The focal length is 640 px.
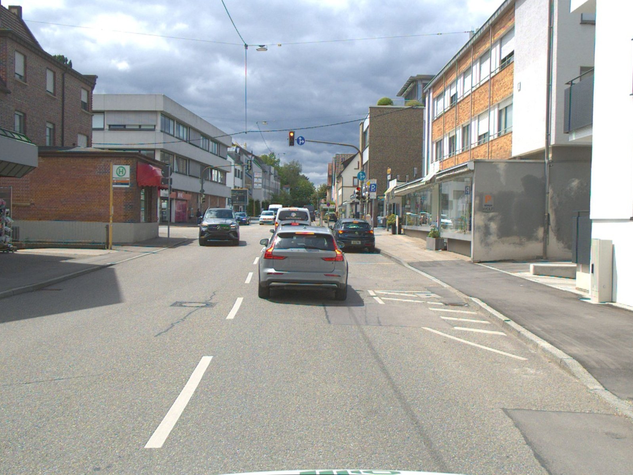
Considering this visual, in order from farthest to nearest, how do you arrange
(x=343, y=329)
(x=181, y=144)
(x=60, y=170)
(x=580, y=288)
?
(x=181, y=144), (x=60, y=170), (x=580, y=288), (x=343, y=329)

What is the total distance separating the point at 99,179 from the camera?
3095 centimetres

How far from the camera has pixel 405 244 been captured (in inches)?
1249

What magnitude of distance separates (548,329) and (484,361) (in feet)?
8.06

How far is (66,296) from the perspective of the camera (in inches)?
533

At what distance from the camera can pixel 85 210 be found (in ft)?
102

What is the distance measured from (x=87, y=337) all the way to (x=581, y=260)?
10980 mm

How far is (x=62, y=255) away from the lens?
2328cm

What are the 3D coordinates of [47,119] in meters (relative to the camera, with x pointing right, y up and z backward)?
(-15.43, 6.47, -36.63)

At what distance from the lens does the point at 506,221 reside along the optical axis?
22294mm

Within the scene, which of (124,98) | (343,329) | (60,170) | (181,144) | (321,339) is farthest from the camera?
(181,144)

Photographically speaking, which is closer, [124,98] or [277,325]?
[277,325]

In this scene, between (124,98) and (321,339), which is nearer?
(321,339)

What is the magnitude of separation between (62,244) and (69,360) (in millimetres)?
21928

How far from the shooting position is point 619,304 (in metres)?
12.2

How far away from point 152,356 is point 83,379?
3.77 feet

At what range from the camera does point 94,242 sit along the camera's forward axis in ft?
102

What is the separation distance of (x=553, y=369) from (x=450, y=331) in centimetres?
257

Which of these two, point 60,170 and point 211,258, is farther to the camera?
point 60,170

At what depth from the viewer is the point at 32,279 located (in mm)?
15991

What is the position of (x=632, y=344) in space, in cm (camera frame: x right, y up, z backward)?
(406, -131, -822)

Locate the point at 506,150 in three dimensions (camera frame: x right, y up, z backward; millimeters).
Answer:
(8150, 3573, -27410)

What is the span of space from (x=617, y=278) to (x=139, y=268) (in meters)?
13.8
